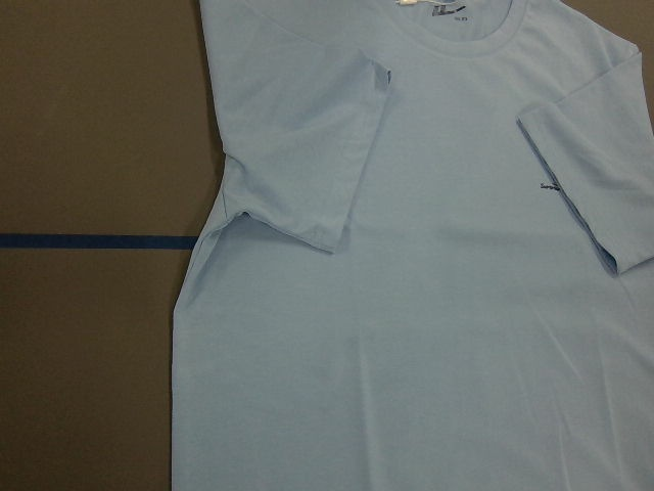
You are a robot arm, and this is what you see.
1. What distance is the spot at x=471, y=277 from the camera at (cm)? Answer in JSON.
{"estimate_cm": 41}
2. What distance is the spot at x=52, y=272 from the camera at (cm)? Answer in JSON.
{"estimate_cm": 33}
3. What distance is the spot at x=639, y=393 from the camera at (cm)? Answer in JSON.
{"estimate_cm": 43}
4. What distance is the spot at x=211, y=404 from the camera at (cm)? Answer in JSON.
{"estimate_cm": 33}
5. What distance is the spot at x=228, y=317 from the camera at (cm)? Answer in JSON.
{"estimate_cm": 35}
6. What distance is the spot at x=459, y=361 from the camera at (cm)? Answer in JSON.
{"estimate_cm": 39}
